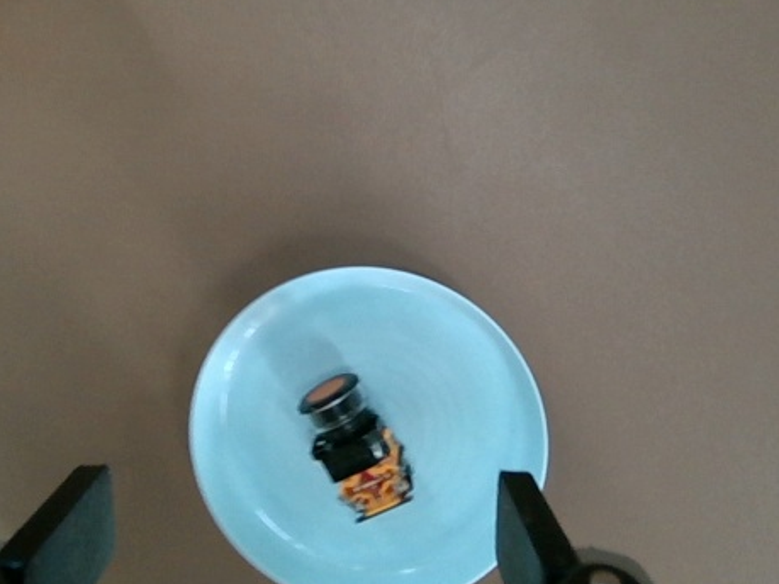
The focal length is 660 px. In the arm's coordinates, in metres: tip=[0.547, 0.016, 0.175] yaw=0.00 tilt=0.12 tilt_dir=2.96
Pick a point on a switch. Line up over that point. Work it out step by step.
Switch: at (353, 443)
Spot straight below the gripper: (367, 332)
Error right in the image ≈ -0.006 m
Error up in the image ≈ -0.052 m
Image right, in the arm's axes = (cos(yaw), sin(yaw)) = (cos(0.00), sin(0.00)) = (1.000, 0.000)
Image up, in the arm's axes = (-sin(yaw), cos(yaw)) = (0.000, 1.000)
Move = error right * image right + error up * image up = -0.006 * (1.000, 0.000) + (-0.052) * (0.000, 1.000) = (-0.006, -0.052) m
Target = tip + move = (0.547, 0.016) + (-0.006, -0.052) = (0.541, -0.036) m
Length of the move = sqrt((-0.006)^2 + (-0.052)^2) = 0.052 m
Already lined up (within 0.02 m)? 0.052 >= 0.02, so no
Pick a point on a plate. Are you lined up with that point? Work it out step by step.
Plate: at (257, 389)
Spot straight below the gripper: (367, 332)
Error right in the image ≈ -0.059 m
Error up in the image ≈ -0.031 m
Image right, in the arm's axes = (cos(yaw), sin(yaw)) = (cos(0.00), sin(0.00)) = (1.000, 0.000)
Image up, in the arm's axes = (-sin(yaw), cos(yaw)) = (0.000, 1.000)
Move = error right * image right + error up * image up = -0.059 * (1.000, 0.000) + (-0.031) * (0.000, 1.000) = (-0.059, -0.031) m
Target = tip + move = (0.547, 0.016) + (-0.059, -0.031) = (0.488, -0.015) m
Length of the move = sqrt((-0.059)^2 + (-0.031)^2) = 0.067 m
Lined up (within 0.02 m)? 0.067 >= 0.02, so no
